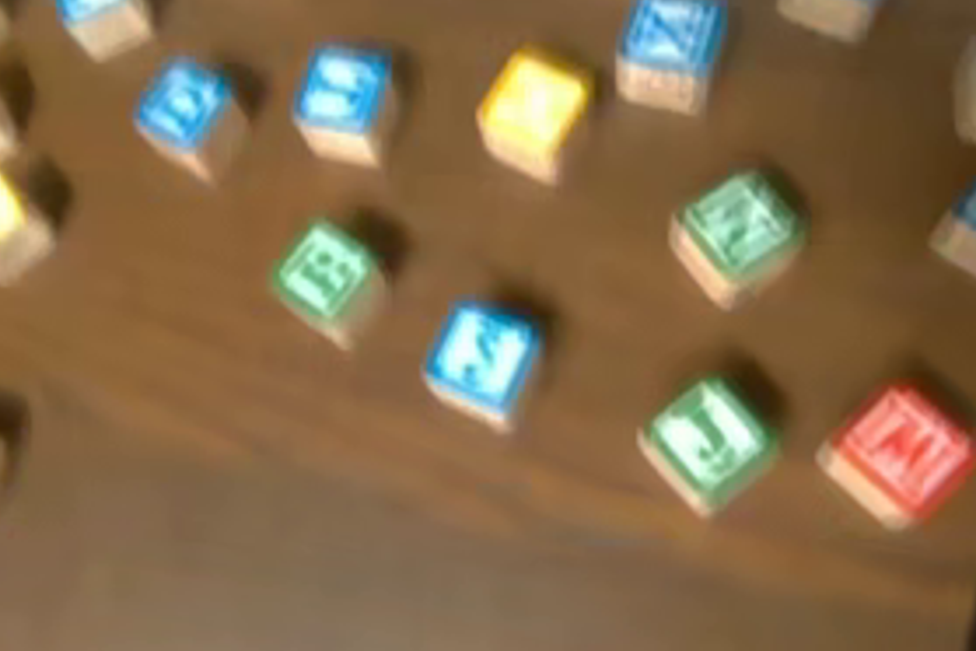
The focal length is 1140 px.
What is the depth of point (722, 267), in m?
0.383
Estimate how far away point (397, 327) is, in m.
0.433
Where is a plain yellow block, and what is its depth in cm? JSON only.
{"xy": [540, 96], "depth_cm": 41.7}
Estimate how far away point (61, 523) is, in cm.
43.9
